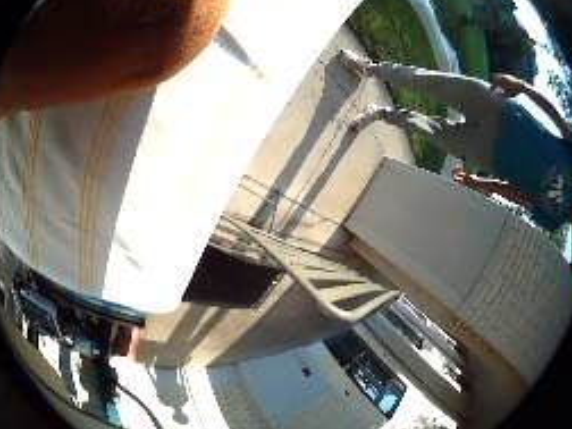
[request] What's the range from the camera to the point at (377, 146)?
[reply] 129.7 cm
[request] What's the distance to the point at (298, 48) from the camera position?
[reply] 8.1 cm
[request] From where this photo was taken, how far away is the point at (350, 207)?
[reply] 149.8 cm
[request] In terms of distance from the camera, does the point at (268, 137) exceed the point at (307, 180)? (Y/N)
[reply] N
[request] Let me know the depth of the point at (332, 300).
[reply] 17.7 cm
